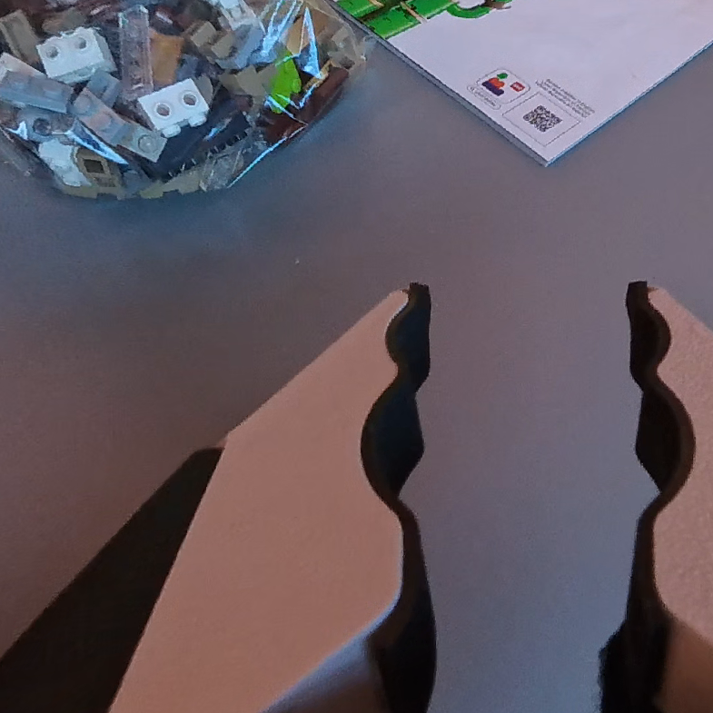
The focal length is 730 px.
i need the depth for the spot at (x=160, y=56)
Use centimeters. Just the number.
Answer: 23.3
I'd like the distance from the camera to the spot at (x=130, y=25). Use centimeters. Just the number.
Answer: 23.3
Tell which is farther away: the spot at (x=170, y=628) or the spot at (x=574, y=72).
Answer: spot at (x=574, y=72)
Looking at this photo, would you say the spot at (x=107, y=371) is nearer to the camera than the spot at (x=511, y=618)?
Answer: No.
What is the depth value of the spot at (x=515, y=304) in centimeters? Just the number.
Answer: 24.1
